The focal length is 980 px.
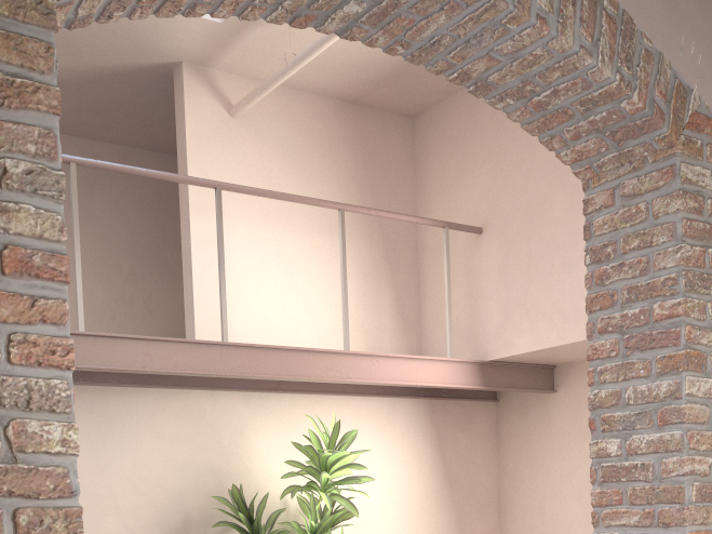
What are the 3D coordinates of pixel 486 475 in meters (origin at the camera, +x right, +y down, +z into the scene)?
(1.07, 1.66, 7.95)

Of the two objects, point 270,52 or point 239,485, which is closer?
point 239,485

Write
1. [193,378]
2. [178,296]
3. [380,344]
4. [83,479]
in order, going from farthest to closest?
[178,296] → [380,344] → [193,378] → [83,479]

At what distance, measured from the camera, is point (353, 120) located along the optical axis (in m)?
8.08

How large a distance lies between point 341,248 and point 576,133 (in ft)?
12.2

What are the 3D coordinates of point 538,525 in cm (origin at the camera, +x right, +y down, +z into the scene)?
(144, 199, 752)

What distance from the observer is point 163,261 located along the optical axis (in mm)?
8851

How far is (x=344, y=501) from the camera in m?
6.34

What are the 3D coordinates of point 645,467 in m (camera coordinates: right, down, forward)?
(0.89, 0.59, 2.93)

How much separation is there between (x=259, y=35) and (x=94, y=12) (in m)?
4.67

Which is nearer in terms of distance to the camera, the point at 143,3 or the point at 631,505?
the point at 143,3

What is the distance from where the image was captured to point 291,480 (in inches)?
275

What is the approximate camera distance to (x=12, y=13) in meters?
2.03

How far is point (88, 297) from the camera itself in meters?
8.42

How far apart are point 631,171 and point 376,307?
4748 mm

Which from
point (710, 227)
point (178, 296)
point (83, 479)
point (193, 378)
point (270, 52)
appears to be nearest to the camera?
point (710, 227)

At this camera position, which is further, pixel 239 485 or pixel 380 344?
pixel 380 344

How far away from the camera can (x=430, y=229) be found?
8036mm

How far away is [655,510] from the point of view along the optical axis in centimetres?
288

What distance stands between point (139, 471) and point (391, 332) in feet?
7.76

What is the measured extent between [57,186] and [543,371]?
5983 mm

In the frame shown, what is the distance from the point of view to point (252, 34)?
703 centimetres

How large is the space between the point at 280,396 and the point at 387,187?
1979mm
